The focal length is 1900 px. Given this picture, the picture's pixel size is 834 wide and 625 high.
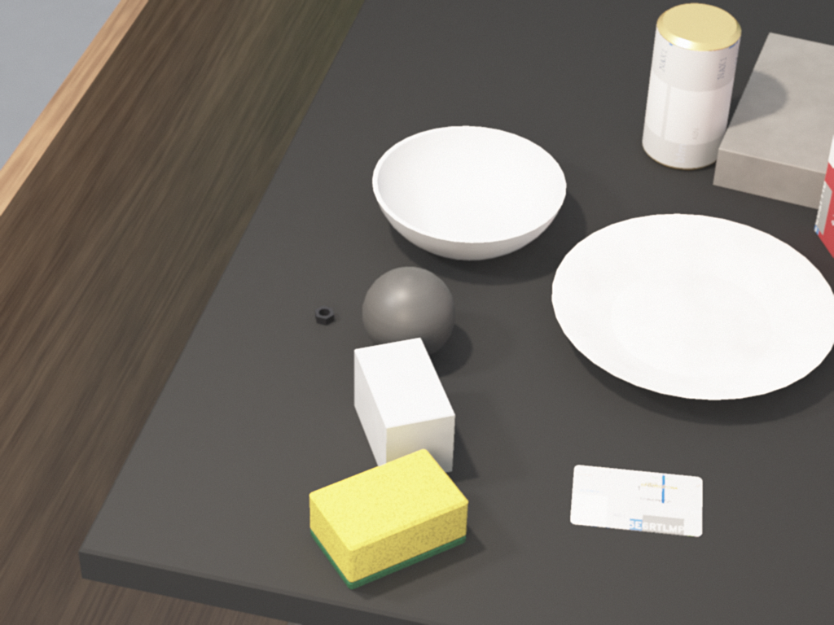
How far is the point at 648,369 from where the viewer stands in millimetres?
1356

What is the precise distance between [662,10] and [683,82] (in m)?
0.262

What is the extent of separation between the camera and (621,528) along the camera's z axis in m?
1.246

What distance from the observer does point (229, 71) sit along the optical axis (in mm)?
1691

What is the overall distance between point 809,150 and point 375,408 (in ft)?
1.527

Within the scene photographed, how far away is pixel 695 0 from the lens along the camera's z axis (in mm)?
1753

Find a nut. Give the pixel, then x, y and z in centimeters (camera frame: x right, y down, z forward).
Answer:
[324,315], at (-6.8, 0.2, 140.2)

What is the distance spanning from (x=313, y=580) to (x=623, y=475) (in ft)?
0.745

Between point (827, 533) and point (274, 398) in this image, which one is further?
point (274, 398)

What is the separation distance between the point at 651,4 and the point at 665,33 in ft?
0.886

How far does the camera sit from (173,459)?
4.219 feet

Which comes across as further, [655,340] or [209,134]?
[209,134]

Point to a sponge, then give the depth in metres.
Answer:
[388, 518], 1.195 metres

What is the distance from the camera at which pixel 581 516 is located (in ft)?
4.112

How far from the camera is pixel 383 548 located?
119.2 cm

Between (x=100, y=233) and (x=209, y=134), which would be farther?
(x=209, y=134)

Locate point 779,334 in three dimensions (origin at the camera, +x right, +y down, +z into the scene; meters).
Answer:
(0.266, 0.016, 1.389)

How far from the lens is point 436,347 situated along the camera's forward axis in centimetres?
134.3

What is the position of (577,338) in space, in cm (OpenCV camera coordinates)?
(11.4, 1.8, 135.6)
